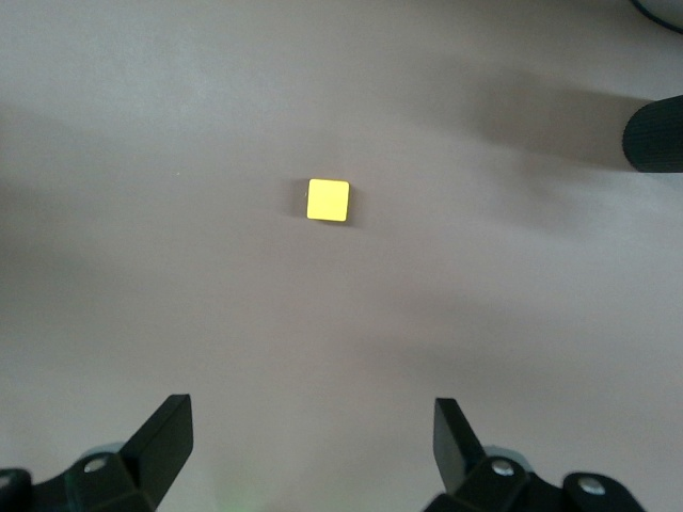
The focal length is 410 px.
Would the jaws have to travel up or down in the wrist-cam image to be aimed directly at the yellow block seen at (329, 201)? up
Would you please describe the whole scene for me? A small yellow block sits on a plain, light grey surface, with soft shadows around it. Two black gripper fingers with metal screws reach in from the bottom corners. At the right edge there is part of a dark, rounded object with a ridged texture, and a thin dark curved strip shows in the top right corner.
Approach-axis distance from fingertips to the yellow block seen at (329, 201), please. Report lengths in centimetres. around 37.2 cm
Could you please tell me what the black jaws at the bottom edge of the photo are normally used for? They are normally used for gripping and picking up objects.
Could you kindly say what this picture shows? It shows a yellow block on a plain grey surface, seen from above a pair of black gripper fingers, with a dark rounded object partly visible at the right edge.
